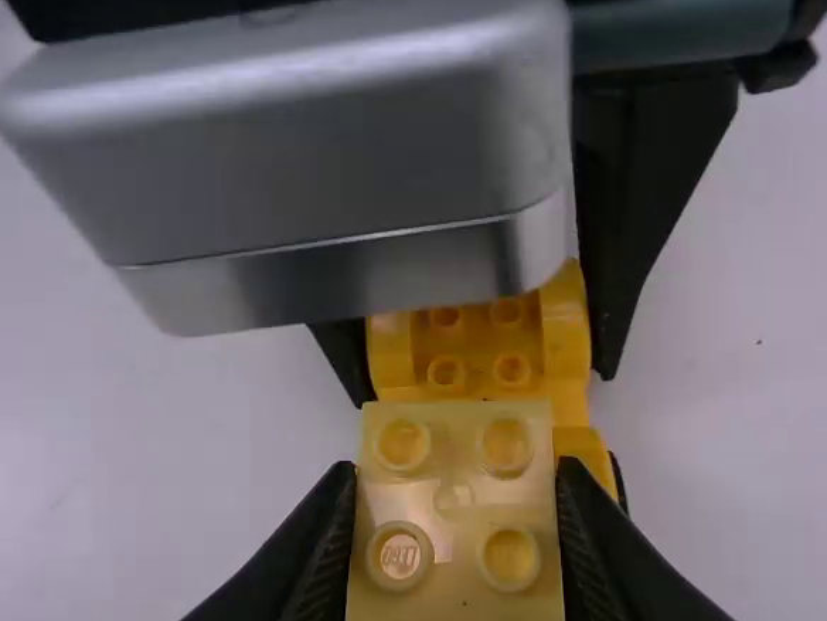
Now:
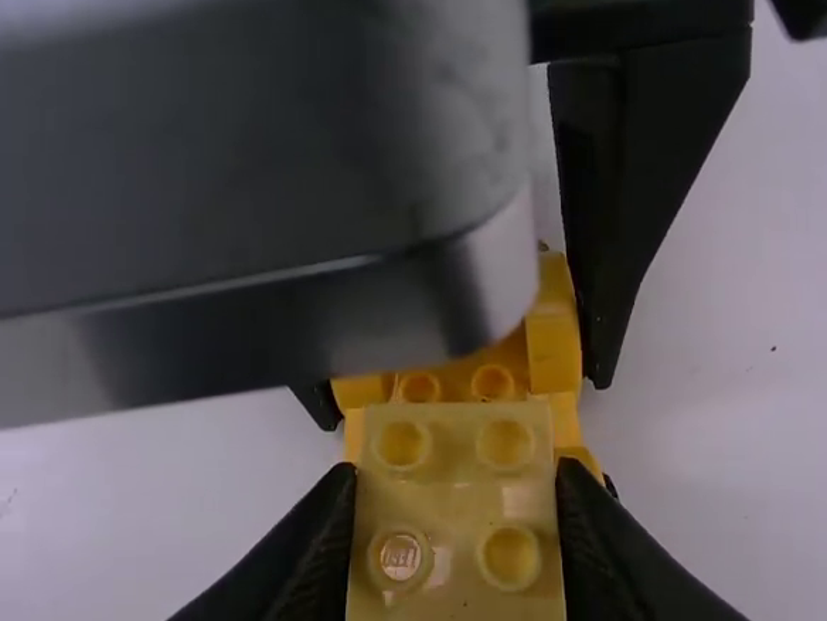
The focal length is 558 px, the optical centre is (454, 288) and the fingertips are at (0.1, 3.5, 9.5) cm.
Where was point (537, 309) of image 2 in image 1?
[554, 303]
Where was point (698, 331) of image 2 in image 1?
[692, 331]
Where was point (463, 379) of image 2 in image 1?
[486, 365]
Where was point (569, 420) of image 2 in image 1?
[579, 408]
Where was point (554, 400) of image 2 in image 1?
[558, 396]
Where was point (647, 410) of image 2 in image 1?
[648, 400]
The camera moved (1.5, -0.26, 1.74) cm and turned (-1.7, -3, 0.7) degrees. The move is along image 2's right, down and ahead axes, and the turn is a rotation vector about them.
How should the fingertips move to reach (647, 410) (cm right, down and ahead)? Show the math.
Match in image 1: (648, 400)
Lens distortion: small
With the camera's turn undone = (648, 400) rotated by (1.7, 3, -0.7) degrees = (681, 382)
Disparity in x = 681 − 647 = 34 px
Pixels from centre = 681 − 454 = 227 px
Depth = (focal length × move right − pixels from centre × move ahead) ÷ disparity = (558 × 1.5 − 227 × 1.74) ÷ 34 = (837 − 394.98) ÷ 34 = 442.02 ÷ 34 = 13.0 cm
Right of the camera = (x − centre x) × depth ÷ focal length = (647 − 454) × 13.0 ÷ 558 = 4.5 cm
Down from the camera = (y − centre y) × depth ÷ focal length = (410 − 288) × 13.0 ÷ 558 = 2.8 cm
From the fingertips = (right, down, depth) − fingertips = (4.5, 2.8, 13.0) − (0.1, 3.5, 9.5) = (4.4, -0.7, 3.5) cm
If I closed now, would that point be between the fingertips? no
